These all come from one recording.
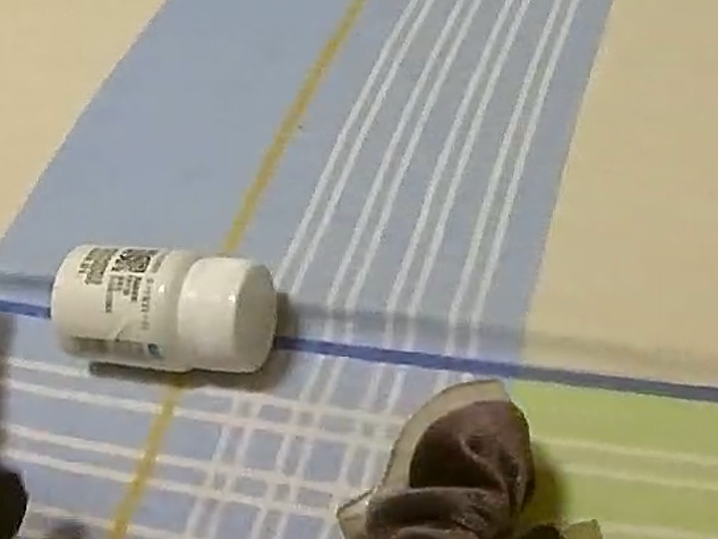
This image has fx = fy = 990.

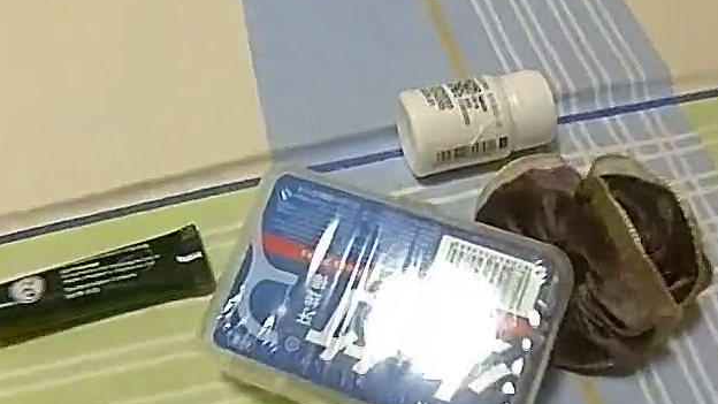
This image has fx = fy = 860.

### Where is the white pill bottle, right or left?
right

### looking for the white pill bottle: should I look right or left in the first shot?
left

